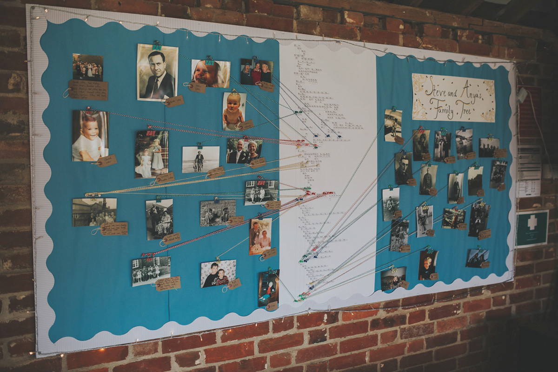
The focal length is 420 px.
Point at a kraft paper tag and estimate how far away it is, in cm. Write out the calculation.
Pixel: (88, 89)
Endpoints: (68, 87), (108, 91)
Apparent size = √((108 − 68)² + (91 − 87)²) = 40 px
Actual size ≈ 13.4 cm
Distance from the camera = focal length × actual size / apparent size = 420 × 13.4 / 40 = 140.7 cm
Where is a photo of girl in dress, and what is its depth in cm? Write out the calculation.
Pixel: (151, 153)
Endpoints: (148, 178), (154, 130)
Apparent size = √((154 − 148)² + (178 − 130)²) = 48 px
Actual size ≈ 16.9 cm
Distance from the camera = focal length × actual size / apparent size = 420 × 16.9 / 48 = 147.9 cm
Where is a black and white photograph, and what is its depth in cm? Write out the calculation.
Pixel: (156, 72)
Endpoints: (154, 100), (161, 45)
Apparent size = √((161 − 154)² + (100 − 45)²) = 55 px
Actual size ≈ 19.4 cm
Distance from the camera = focal length × actual size / apparent size = 420 × 19.4 / 55 = 148.1 cm
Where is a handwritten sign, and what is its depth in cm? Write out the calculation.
Pixel: (453, 98)
Endpoints: (413, 95), (494, 102)
Apparent size = √((494 − 413)² + (102 − 95)²) = 81 px
Actual size ≈ 37.3 cm
Distance from the camera = focal length × actual size / apparent size = 420 × 37.3 / 81 = 193.4 cm
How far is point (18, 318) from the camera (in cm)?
138.8
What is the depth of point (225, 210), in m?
1.569
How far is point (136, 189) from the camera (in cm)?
146.2
